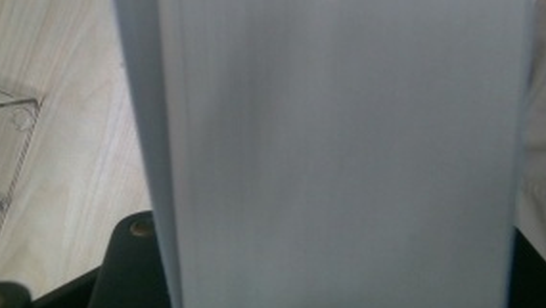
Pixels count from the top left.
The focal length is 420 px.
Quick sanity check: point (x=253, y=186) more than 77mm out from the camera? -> No.
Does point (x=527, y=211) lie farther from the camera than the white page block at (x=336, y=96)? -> Yes.
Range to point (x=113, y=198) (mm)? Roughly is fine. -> About 285mm.
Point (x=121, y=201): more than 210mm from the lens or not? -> Yes.
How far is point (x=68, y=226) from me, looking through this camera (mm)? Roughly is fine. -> About 287mm.
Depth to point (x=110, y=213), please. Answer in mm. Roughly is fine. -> About 287mm.
